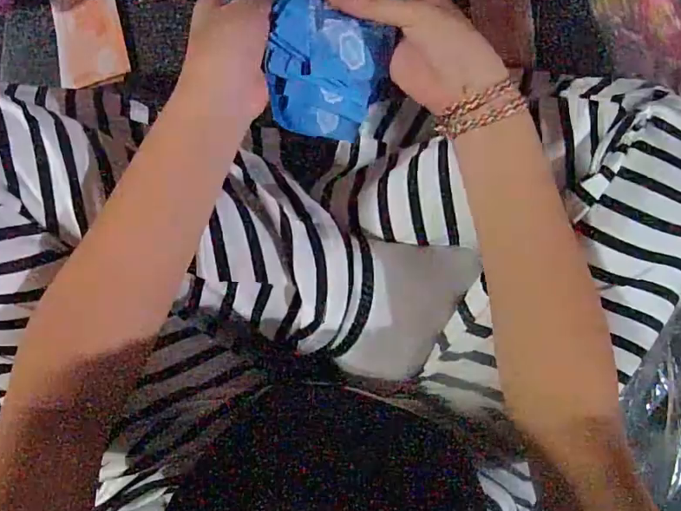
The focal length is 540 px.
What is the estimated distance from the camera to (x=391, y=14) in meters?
0.32

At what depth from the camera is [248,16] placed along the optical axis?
1.017 feet

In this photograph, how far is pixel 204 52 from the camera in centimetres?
30.0

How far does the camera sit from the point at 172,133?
297 mm

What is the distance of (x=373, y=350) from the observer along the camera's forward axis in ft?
1.25

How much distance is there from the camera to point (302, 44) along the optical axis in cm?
32.1

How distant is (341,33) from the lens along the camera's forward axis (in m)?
0.33

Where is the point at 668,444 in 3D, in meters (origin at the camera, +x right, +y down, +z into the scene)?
(0.294, 0.149, 0.381)

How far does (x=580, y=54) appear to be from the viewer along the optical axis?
463 millimetres

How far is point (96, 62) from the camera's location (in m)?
0.43
